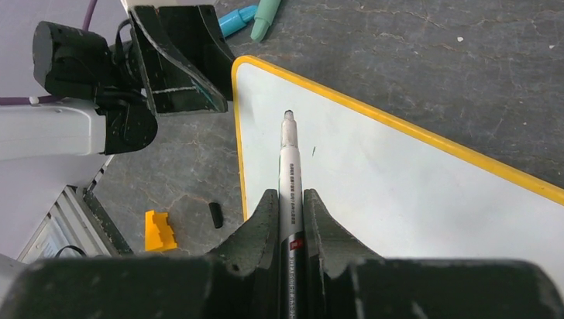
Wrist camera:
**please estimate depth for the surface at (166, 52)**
299 mm

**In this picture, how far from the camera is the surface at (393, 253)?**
263 mm

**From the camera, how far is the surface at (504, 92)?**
377 mm

